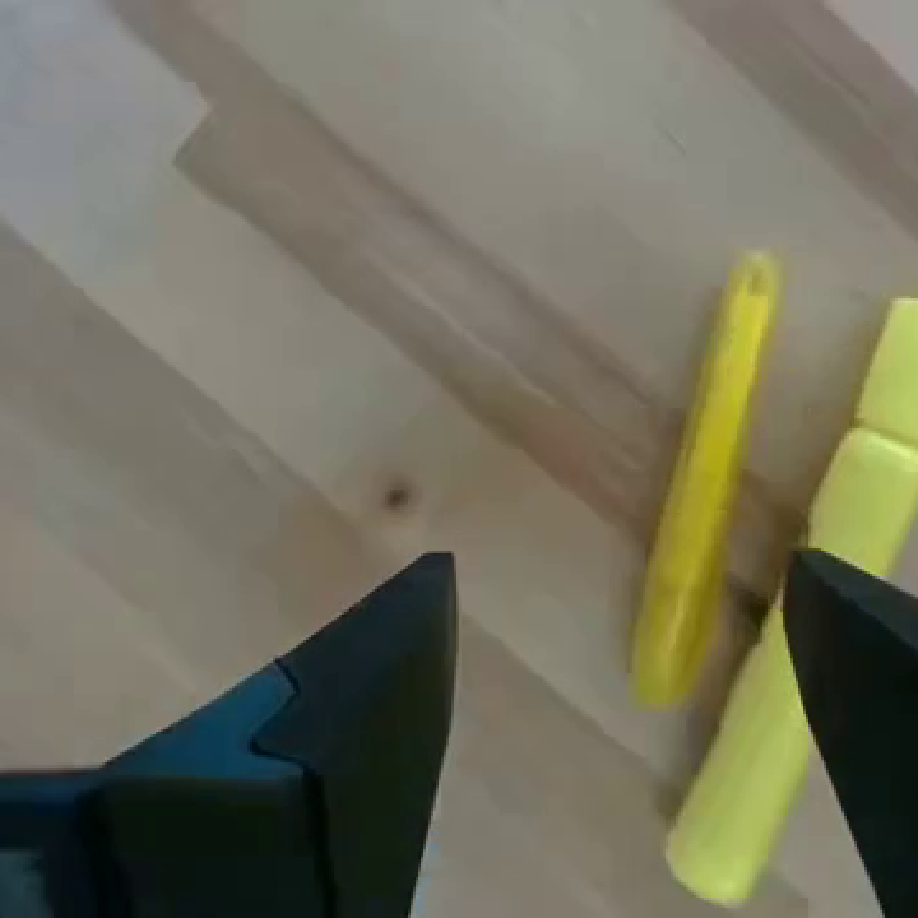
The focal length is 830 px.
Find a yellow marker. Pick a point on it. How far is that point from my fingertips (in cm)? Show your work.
Where the fingertips would meet: at (638, 594), depth ≈ 10.9 cm
Yellow marker: at (684, 562), depth ≈ 15.8 cm
Forward = object depth - fingertip depth = 15.8 - 10.9 = 4.9 cm
Right of the fingertips ≈ 1.4 cm
Down from the fingertips ≈ 0.2 cm
Straight-line distance = sqrt(forward^2 + right^2 + down^2) = sqrt(4.9^2 + 1.4^2 + 0.2^2) = 5.1 cm
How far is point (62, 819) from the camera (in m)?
0.035
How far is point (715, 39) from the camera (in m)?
0.152
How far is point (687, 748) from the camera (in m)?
0.172
